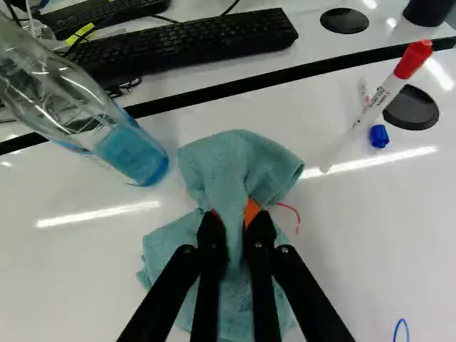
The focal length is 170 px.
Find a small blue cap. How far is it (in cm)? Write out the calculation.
Pixel: (379, 136)
Edges: (374, 125), (382, 148)
Size in pixels = √((382 - 374)² + (148 - 125)²) = 24 px
Actual size ≈ 3.1 cm
Depth = focal length · actual size / size in pixels = 170 · 3.1 / 24 = 22.0 cm
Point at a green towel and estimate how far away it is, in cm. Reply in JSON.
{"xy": [239, 160], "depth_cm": 14.2}
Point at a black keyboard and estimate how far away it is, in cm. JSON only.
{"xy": [193, 42], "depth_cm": 29.8}
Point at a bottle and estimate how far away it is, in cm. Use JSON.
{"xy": [132, 149], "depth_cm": 17.8}
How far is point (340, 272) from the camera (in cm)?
17.5
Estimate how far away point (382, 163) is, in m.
0.214
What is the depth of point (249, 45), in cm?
29.6
